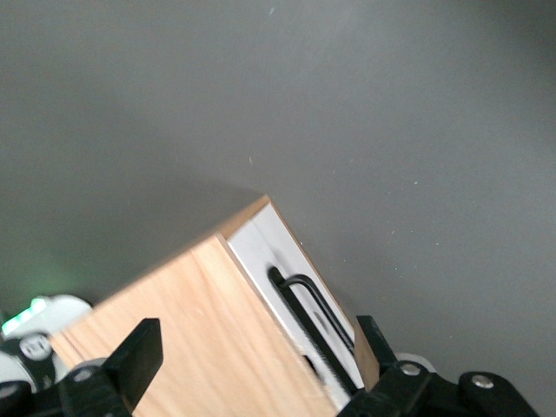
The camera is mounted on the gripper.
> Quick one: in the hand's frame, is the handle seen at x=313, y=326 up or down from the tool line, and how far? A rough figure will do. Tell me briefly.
Shift 8 centimeters down.
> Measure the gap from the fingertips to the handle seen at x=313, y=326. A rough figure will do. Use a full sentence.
The handle seen at x=313, y=326 is located 23 centimeters from the end effector's fingertips.
